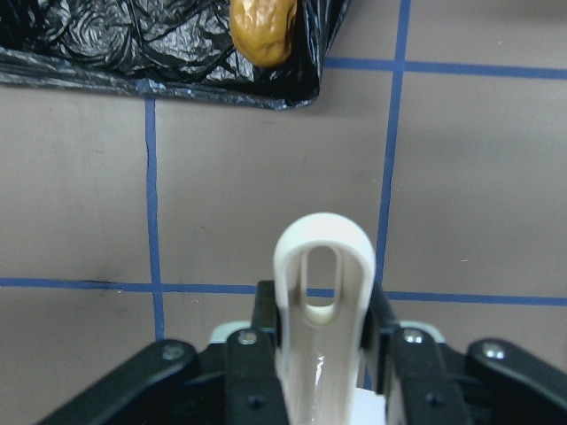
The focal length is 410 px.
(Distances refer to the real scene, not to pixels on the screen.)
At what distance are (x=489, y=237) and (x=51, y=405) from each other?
51.0 centimetres

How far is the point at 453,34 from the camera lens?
1.250 ft

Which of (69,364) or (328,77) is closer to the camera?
(328,77)

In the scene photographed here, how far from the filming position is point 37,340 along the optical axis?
44.3 cm

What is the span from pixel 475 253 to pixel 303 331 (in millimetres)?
323

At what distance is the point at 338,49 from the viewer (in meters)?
0.384

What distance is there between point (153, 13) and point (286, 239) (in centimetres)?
32.0

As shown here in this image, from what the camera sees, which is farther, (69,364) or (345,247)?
(69,364)

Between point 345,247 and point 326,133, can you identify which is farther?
point 326,133

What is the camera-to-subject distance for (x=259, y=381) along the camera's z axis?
0.288 feet

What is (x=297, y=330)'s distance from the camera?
0.497ft

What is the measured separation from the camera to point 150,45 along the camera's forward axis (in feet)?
1.217

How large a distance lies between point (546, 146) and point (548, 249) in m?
0.104

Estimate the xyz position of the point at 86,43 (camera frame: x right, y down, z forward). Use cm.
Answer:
(-18.2, -15.2, 37.0)

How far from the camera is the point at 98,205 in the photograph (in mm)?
413

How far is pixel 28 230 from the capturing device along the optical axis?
42.2 cm

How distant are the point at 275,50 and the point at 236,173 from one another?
0.122m

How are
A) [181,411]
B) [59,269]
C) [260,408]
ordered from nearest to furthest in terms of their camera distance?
1. [260,408]
2. [181,411]
3. [59,269]

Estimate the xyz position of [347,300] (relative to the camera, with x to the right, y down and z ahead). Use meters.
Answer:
(0.021, 0.031, 0.142)

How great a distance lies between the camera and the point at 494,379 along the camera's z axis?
9.7cm

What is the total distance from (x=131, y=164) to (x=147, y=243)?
8.2 centimetres

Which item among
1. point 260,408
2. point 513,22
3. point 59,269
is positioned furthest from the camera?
point 59,269

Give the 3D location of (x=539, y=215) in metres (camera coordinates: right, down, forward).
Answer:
(0.252, 0.004, 0.410)
